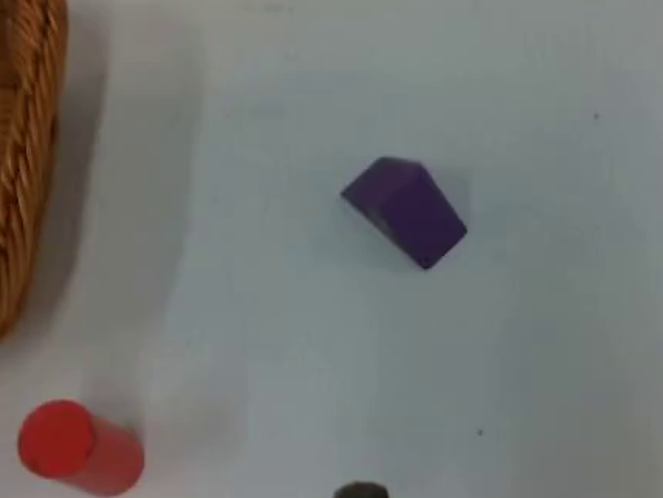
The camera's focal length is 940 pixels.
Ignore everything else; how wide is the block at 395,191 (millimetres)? approx. 32 millimetres
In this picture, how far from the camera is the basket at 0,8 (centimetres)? approx. 44.5 centimetres
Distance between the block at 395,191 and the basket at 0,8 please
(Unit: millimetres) approx. 208 millimetres
